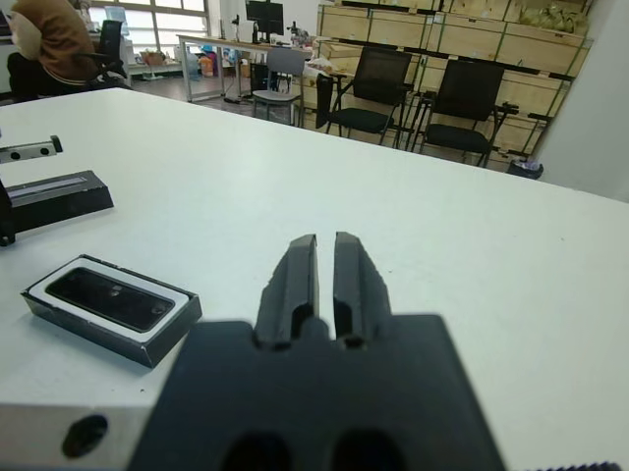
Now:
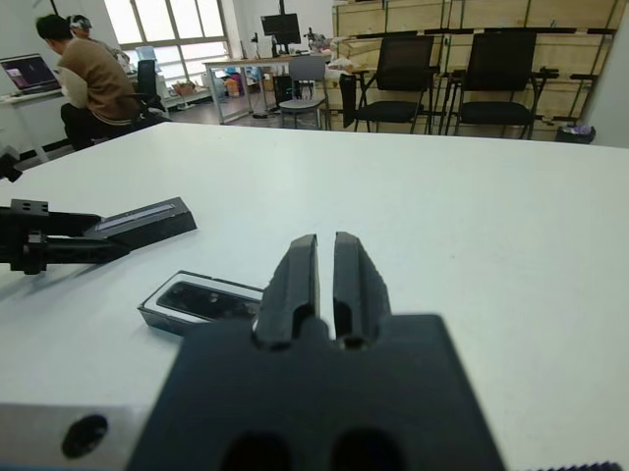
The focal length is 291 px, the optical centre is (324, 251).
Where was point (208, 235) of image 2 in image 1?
[130, 216]
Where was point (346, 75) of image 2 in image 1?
[324, 75]
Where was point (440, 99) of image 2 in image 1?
[410, 116]
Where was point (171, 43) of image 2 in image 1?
[145, 8]
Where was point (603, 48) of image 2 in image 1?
[561, 93]
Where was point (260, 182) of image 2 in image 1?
[208, 167]
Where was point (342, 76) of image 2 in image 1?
[320, 75]
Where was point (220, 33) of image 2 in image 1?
[200, 8]
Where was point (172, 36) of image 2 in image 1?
[147, 2]
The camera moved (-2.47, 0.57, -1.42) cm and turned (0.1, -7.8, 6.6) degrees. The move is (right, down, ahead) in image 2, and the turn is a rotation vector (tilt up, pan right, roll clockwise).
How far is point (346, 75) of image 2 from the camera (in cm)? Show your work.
Match in image 1: (324, 75)
Lens distortion: small
Without the rotation = (324, 75) rotated by (-0.1, 7.8, -6.6) degrees = (343, 74)
Parallax in x = 343 - 346 = -3 px, too small to triangulate
Depth: about 229.8 cm
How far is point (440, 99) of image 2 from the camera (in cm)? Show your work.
Match in image 1: (410, 116)
Lens distortion: small
Without the rotation = (410, 116) rotated by (-0.1, 7.8, -6.6) degrees = (438, 98)
Parallax in x = 438 - 440 = -2 px, too small to triangulate
Depth: about 247.9 cm
